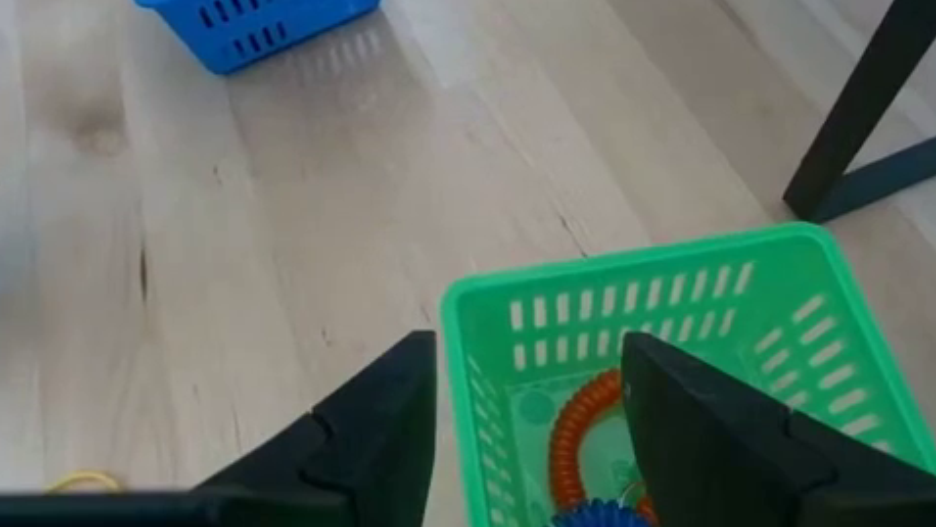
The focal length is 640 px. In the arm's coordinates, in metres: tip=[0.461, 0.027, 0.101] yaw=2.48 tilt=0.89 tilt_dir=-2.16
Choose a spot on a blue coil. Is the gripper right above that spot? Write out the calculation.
Blue coil: pixel (600, 524)
Going straight down, the gripper lands at: (541, 480)
Offset right in the picture ≈ 0.015 m
Offset up in the picture ≈ -0.016 m
Picture right, in the arm's axes = (cos(yaw), sin(yaw)) = (cos(2.48), sin(2.48)) = (-0.789, 0.614)
Picture up, in the arm's axes = (-sin(yaw), cos(yaw)) = (-0.614, -0.789)
Move = offset right × picture right + offset up × picture up = 0.015 × (-0.789, 0.614) + (-0.016) × (-0.614, -0.789) = (-0.002, 0.022) m
Target = tip + move = (0.461, 0.027) + (-0.002, 0.022) = (0.459, 0.049) m
Length of the move = √((-0.002)² + 0.022²) = 0.022 m
Lined up (within 0.02 m)? 0.022 ≥ 0.02, so no
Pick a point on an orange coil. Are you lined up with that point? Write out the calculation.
Orange coil: pixel (588, 422)
Going straight down, the gripper lands at: (541, 480)
Offset right in the picture ≈ 0.016 m
Offset up in the picture ≈ 0.017 m
Picture right, in the arm's axes = (cos(yaw), sin(yaw)) = (cos(2.48), sin(2.48)) = (-0.789, 0.614)
Picture up, in the arm's axes = (-sin(yaw), cos(yaw)) = (-0.614, -0.789)
Move = offset right × picture right + offset up × picture up = 0.016 × (-0.789, 0.614) + 0.017 × (-0.614, -0.789) = (-0.023, -0.004) m
Target = tip + move = (0.461, 0.027) + (-0.023, -0.004) = (0.438, 0.023) m
Length of the move = √((-0.023)² + (-0.004)²) = 0.023 m
Lined up (within 0.02 m)? 0.023 ≥ 0.02, so no
